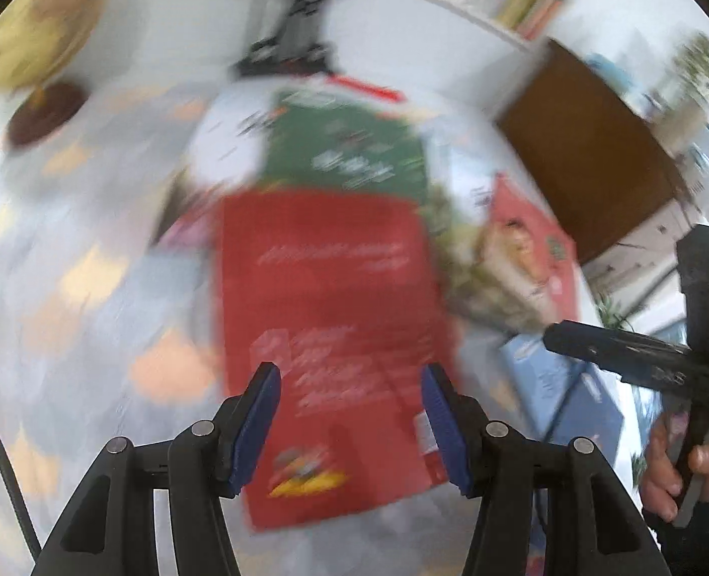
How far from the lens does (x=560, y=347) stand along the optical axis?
163 millimetres

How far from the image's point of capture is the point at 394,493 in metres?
0.162

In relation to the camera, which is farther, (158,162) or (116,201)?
(158,162)

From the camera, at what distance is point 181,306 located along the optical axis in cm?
17.2

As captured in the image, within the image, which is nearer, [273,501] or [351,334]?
[273,501]

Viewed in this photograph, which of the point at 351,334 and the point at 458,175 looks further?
the point at 458,175

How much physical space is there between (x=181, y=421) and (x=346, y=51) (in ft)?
1.618

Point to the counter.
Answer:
(76, 265)

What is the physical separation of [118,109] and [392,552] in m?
0.472

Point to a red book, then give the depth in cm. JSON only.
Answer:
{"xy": [323, 336], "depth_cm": 18.5}

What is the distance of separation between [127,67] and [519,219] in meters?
0.568

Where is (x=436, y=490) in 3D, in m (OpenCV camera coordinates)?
(0.057, 0.138, 0.173)

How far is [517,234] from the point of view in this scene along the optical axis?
306 mm

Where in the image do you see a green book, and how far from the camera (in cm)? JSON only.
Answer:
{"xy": [348, 150], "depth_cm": 27.1}

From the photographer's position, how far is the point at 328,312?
0.192m

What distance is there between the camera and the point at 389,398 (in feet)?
0.604

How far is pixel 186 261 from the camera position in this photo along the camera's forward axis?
185 millimetres

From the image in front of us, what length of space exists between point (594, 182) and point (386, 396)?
1.628 feet

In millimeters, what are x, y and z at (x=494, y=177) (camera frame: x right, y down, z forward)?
(188, -148, 368)

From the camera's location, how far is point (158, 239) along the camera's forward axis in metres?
0.181
